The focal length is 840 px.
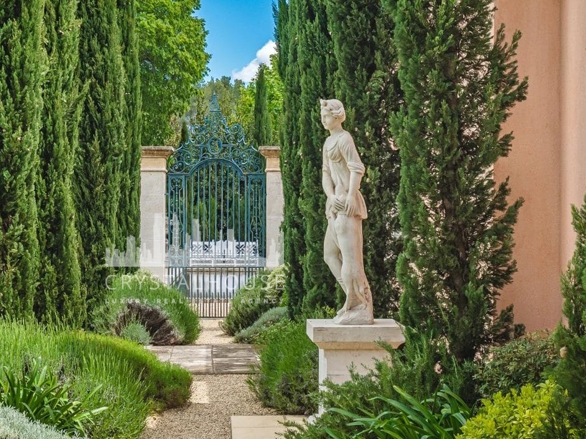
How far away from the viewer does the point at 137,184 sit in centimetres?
1589

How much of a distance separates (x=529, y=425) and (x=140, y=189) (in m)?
13.3

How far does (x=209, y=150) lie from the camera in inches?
732

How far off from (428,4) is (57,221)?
5948 mm

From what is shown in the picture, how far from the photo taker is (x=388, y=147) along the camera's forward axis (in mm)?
8505

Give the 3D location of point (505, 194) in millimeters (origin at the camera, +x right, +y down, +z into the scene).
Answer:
(1417, -162, 5872)

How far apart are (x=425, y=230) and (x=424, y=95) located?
934 millimetres

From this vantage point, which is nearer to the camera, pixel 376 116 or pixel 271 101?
pixel 376 116

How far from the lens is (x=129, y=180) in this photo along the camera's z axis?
15.3 metres

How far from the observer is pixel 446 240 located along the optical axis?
5.79m

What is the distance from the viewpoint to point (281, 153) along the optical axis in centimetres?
1192

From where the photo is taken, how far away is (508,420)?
169 inches

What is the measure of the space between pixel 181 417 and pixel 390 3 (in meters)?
4.51

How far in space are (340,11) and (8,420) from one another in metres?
5.32

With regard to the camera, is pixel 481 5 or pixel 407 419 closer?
pixel 407 419

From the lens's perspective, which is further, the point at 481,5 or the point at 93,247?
the point at 93,247

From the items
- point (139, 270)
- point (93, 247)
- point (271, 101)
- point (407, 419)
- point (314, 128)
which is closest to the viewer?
point (407, 419)

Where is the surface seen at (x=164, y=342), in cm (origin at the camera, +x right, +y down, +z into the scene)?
(-205, 196, 1315)

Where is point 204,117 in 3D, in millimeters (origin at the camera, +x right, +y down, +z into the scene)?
(-1996, -2294, 18958)

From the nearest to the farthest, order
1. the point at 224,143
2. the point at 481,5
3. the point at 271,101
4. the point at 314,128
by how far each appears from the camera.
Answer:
1. the point at 481,5
2. the point at 314,128
3. the point at 224,143
4. the point at 271,101

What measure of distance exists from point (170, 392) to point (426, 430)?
4450 millimetres

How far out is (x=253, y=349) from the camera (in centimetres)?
1259

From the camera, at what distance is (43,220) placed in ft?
33.2
